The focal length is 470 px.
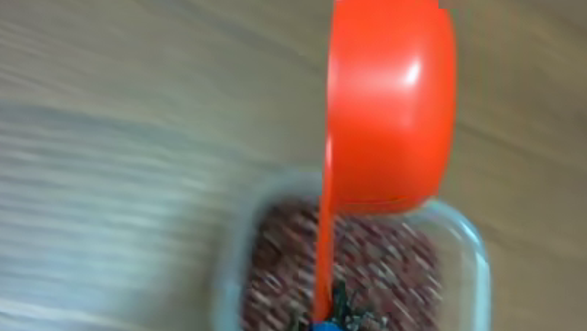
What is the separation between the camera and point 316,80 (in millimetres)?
359

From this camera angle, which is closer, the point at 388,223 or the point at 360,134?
the point at 360,134

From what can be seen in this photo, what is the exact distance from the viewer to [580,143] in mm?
435

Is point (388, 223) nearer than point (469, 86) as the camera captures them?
Yes

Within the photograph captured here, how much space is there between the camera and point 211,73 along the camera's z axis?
335mm

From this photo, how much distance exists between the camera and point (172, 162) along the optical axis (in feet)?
1.017

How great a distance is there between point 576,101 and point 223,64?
35.0 cm

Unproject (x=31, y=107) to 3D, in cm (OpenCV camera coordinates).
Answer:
(-15.2, -3.4, 29.3)

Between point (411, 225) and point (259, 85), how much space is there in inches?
5.71

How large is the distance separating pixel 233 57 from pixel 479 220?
0.758 feet

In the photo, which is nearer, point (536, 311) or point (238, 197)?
point (238, 197)

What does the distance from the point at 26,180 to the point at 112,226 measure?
5.3 centimetres

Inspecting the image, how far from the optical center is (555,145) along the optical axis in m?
0.424

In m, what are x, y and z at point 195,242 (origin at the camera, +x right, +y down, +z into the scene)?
(-0.060, 0.048, 0.301)

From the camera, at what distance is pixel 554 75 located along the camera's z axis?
44.9cm

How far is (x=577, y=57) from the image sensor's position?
0.467m

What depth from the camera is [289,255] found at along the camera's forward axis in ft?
0.895

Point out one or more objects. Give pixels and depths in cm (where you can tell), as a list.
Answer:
- orange scoop [388,76]: 9.9 cm
- clear tub [471,302]
